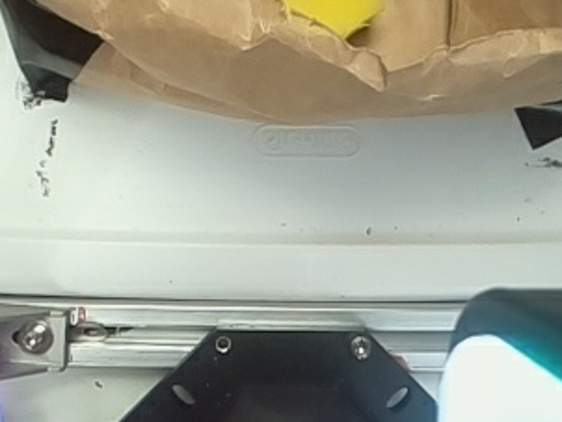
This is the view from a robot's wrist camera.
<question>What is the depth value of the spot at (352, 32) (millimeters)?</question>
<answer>Close to 277 mm.</answer>
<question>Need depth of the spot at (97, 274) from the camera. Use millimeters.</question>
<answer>It's 276 mm away.</answer>
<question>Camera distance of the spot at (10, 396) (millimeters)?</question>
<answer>Looks like 281 mm.</answer>
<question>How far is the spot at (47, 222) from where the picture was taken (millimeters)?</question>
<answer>About 274 mm.</answer>
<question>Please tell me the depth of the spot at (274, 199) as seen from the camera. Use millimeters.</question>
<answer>Around 282 mm.</answer>
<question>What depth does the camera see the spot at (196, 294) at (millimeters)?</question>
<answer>It's 280 mm away.</answer>
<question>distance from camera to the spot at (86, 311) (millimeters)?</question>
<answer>278 mm, roughly.</answer>
